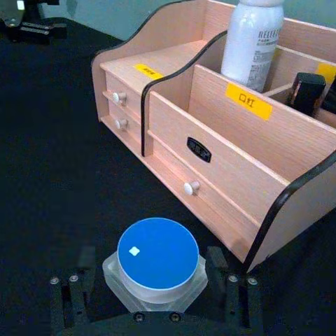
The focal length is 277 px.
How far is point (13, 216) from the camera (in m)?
0.28
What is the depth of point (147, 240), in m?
0.18
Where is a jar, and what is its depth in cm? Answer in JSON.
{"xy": [152, 283], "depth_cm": 15.9}
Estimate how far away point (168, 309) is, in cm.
17.1
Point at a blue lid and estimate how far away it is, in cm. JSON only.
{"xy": [158, 255], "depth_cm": 17.2}
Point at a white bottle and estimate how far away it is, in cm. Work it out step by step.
Position in the image: (255, 42)
Edges: (227, 34), (276, 47)
Apparent size = √((276 − 227)² + (47 − 34)²) = 51 px
True size ≈ 4.4 cm
Depth = focal length × true size ÷ apparent size = 277 × 4.4 ÷ 51 = 23.9 cm
